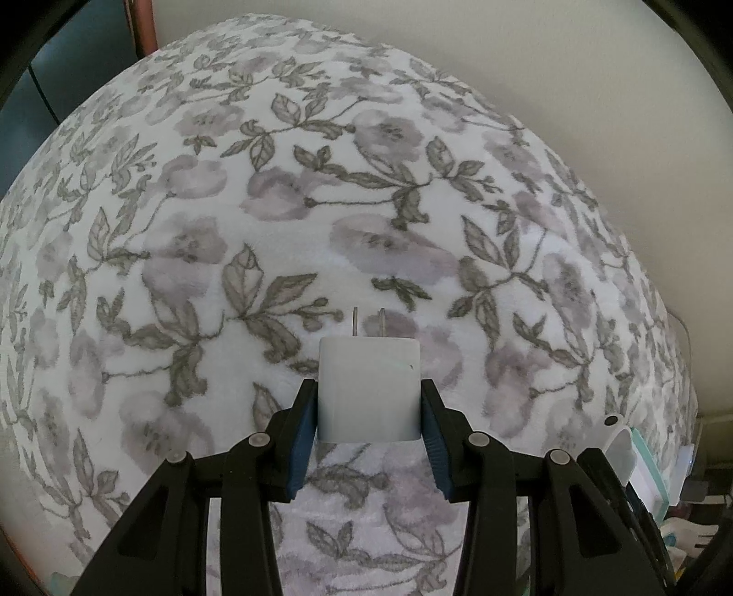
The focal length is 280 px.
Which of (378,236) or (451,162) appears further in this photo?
(451,162)

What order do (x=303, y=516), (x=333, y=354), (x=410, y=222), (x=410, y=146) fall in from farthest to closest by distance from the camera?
(x=410, y=146)
(x=410, y=222)
(x=303, y=516)
(x=333, y=354)

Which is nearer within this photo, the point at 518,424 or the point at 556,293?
the point at 518,424

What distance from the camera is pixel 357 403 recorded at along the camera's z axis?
0.10 m

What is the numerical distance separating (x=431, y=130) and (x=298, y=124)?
0.404 ft

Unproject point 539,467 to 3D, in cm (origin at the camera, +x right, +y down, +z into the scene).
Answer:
(5.4, 4.7, 6.5)

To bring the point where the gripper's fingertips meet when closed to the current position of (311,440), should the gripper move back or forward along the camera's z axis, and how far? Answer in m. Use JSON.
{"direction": "back", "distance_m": 0.034}

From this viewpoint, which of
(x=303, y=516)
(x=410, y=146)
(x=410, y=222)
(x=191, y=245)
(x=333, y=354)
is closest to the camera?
(x=333, y=354)

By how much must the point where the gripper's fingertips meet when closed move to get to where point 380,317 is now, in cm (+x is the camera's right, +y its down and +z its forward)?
(1.0, -3.3, 3.5)

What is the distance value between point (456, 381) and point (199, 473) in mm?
149

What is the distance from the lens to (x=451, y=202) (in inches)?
7.90

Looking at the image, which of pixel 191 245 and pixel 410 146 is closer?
pixel 191 245

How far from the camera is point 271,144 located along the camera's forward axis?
0.619ft

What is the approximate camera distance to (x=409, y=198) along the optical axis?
195 millimetres

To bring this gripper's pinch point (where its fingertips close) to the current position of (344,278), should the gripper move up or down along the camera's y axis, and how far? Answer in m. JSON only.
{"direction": "up", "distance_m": 0.057}

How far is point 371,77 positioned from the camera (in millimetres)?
234

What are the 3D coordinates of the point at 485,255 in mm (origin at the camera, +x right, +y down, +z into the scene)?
(90, -44, 194)

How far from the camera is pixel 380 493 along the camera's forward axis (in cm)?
14.3

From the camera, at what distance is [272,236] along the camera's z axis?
0.16 m

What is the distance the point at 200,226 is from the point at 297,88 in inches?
7.25

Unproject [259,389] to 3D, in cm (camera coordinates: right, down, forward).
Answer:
(-5.9, 4.2, 14.6)

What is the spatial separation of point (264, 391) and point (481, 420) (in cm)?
13.6

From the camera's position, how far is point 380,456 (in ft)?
0.49

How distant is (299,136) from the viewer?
195 millimetres

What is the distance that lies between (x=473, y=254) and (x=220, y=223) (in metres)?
0.18

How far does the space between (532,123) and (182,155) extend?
0.41 meters

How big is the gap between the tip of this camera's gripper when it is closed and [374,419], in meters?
0.03
